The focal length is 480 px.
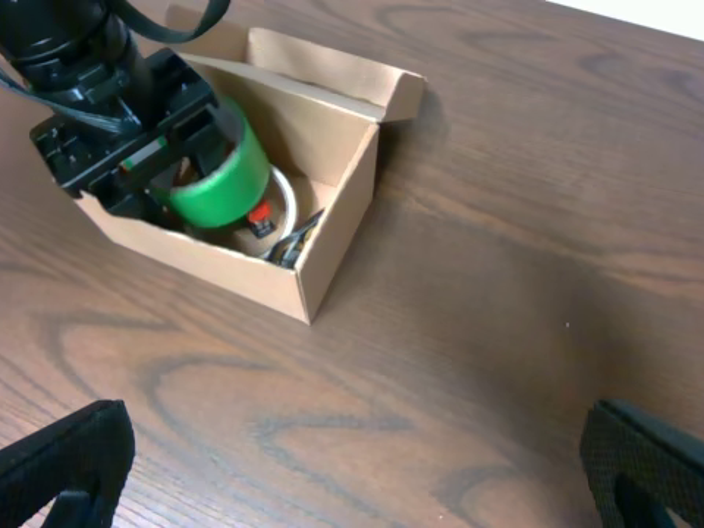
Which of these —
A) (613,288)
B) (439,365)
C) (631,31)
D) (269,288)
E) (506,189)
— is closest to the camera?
(269,288)

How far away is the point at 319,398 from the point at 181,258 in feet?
0.496

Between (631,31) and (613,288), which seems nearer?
(613,288)

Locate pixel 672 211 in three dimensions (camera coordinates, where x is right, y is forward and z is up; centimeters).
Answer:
(29.7, 43.5, 4.8)

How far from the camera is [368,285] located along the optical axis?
0.400 meters

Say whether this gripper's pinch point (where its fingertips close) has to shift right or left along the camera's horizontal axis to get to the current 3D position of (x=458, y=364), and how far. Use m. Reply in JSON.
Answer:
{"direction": "right", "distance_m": 0.083}

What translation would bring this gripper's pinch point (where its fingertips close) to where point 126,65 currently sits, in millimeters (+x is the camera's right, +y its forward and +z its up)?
(-112, 140, 133)

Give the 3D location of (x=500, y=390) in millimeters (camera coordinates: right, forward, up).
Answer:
(114, 362, -97)

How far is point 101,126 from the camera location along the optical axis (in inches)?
9.83

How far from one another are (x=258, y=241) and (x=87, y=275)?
14.8cm

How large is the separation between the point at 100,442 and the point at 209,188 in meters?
0.240

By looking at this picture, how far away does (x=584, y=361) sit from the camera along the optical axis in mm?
373

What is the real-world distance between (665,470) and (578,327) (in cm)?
34.5

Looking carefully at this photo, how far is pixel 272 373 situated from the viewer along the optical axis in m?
0.367

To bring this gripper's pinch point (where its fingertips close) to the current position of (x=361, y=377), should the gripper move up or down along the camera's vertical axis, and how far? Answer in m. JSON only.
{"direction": "down", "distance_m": 0.053}

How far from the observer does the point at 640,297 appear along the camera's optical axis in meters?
0.397

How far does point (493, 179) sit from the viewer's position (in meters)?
0.450

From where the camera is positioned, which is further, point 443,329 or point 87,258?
point 87,258

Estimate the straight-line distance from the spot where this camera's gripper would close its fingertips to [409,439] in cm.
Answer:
27.1

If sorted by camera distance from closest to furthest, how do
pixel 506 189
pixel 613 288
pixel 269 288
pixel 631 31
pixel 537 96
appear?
pixel 269 288 < pixel 613 288 < pixel 506 189 < pixel 537 96 < pixel 631 31

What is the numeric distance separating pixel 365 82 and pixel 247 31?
0.138 meters

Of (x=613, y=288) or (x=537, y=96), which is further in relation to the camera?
(x=537, y=96)

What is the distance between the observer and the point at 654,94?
1.648 feet

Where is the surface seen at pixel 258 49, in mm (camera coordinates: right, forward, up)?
(-85, 433, 196)

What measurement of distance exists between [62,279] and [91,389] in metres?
0.103

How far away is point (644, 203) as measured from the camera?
1.442 ft

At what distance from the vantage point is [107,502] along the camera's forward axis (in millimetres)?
89
